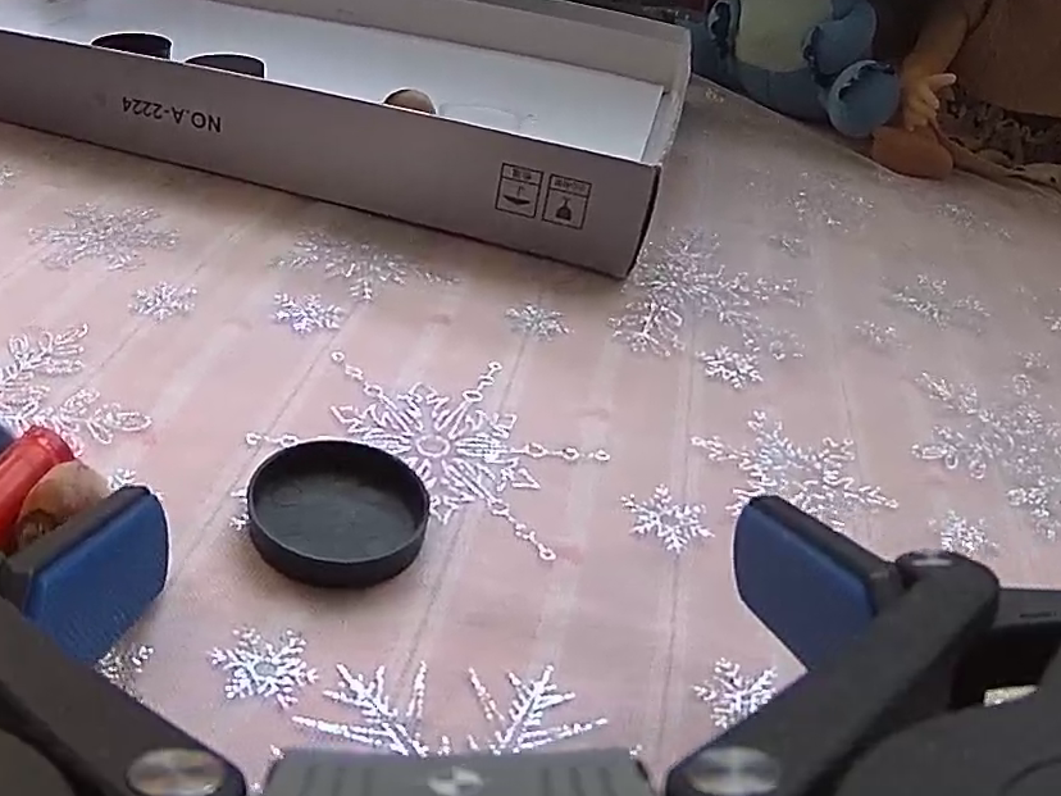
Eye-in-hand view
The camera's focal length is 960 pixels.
**Which half of the picture (right or left) would you mask so that the black disc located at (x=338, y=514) disappears?**
left

**Suppose a leash fixed at the camera lets a toy go as far as the black disc at most. Could the toy get to the doll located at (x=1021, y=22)?**
no

**With y measured upward from the image's bottom edge, which of the doll or the black disc comes first when sorting by y ascending?**
the black disc

**Is it true or false that the doll lies on the side of the black disc opposite the right?**
false

**If a robot cleared objects in order of distance from the camera, nearest first, would the black disc be cleared before the doll?**
yes

**Scanning sideways across the image, starting from which edge, left or right, would the doll turn up later?**
left

